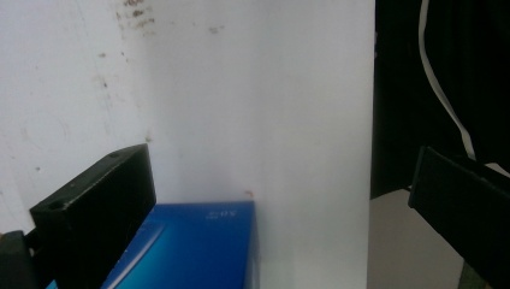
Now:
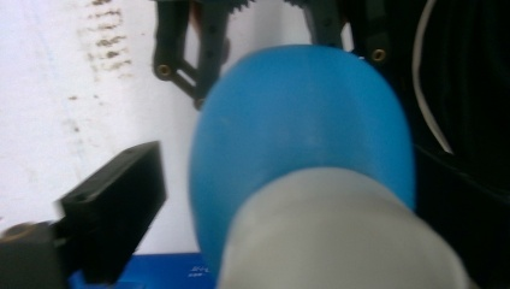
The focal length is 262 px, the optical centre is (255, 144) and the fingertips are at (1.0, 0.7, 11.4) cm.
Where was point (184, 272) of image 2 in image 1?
[202, 215]
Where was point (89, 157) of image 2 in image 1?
[116, 111]
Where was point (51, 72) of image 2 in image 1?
[83, 31]
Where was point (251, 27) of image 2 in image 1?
out of view
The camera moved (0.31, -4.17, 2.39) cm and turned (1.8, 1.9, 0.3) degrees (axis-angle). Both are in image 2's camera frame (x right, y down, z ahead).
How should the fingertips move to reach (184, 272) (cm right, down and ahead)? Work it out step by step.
In image 1: (202, 215)
Lens distortion: small
Without the rotation = (202, 215) rotated by (-1.8, -1.9, -0.3) degrees = (193, 225)
Parallax in y = 225 - 272 = -47 px
Pixels from centre = 225 - 144 = 81 px
Depth = (focal length * move down - pixels from centre * move ahead) / parallax = (262 * (-4.17) - 81 * 2.39) / (-47) = (-1092.54 - 193.59) / (-47) = -1286.13 / (-47) = 27.4 cm
Right of the camera = (x - centre x) * depth / focal length = (184 - 255) * 27.4 / 262 = -7.4 cm
Down from the camera = (y - centre y) * depth / focal length = (272 - 144) * 27.4 / 262 = 13.4 cm
From the fingertips = (right, down, depth) - fingertips = (-7.4, 13.4, 27.4) - (1.0, 0.7, 11.4) = (-8.4, 12.7, 16.0) cm
Between the fingers? no
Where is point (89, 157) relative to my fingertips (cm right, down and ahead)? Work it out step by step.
In image 1: (116, 111)
Lens distortion: small
Without the rotation = (116, 111) rotated by (-1.8, -1.9, -0.3) degrees = (105, 120)
Parallax in y = 120 - 157 = -37 px
Pixels from centre = 120 - 144 = -24 px
Depth = (focal length * move down - pixels from centre * move ahead) / parallax = (262 * (-4.17) - (-24) * 2.39) / (-37) = (-1092.54 - (-57.36)) / (-37) = -1035.18 / (-37) = 28.0 cm
Right of the camera = (x - centre x) * depth / focal length = (89 - 255) * 28.0 / 262 = -17.7 cm
Down from the camera = (y - centre y) * depth / focal length = (157 - 144) * 28.0 / 262 = 1.4 cm
From the fingertips = (right, down, depth) - fingertips = (-17.7, 1.4, 28.0) - (1.0, 0.7, 11.4) = (-18.7, 0.7, 16.6) cm
Between the fingers? no
